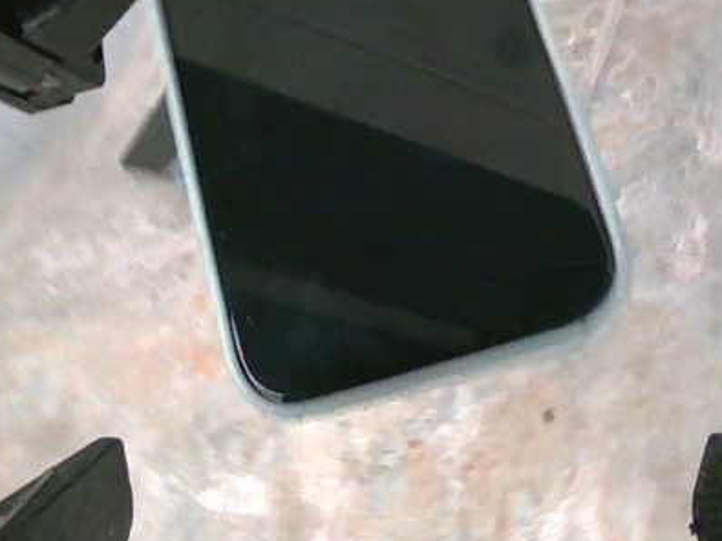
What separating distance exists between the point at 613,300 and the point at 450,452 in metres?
0.177

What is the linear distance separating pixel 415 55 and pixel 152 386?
1.026ft

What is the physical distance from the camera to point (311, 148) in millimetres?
128

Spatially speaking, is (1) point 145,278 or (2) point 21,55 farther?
(1) point 145,278

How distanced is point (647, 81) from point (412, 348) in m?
0.245

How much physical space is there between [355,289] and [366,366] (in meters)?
0.013

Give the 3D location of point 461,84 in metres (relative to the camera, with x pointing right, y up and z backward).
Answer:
(0.018, 0.033, -0.124)

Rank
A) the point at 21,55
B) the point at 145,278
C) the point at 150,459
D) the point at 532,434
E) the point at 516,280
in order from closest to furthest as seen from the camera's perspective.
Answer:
the point at 516,280 → the point at 21,55 → the point at 532,434 → the point at 150,459 → the point at 145,278

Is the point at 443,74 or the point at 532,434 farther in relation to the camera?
the point at 532,434

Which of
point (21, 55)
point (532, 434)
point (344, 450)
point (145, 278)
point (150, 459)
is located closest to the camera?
point (21, 55)

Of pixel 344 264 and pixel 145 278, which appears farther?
pixel 145 278

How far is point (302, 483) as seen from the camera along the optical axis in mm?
310

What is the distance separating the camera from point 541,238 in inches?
4.63

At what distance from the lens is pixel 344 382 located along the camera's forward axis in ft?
0.409

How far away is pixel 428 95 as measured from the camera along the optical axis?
12.5 cm

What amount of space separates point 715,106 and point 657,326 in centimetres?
10.1

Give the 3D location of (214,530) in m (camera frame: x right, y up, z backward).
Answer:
(-0.063, -0.113, -0.324)

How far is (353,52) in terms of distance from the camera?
5.06 inches

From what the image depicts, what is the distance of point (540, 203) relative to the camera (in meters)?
0.118

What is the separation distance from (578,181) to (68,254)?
1.542ft

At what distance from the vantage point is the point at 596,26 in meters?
0.344

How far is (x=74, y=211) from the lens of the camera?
0.548 meters

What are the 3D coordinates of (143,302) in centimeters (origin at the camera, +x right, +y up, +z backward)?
(-13.0, -1.8, -43.9)
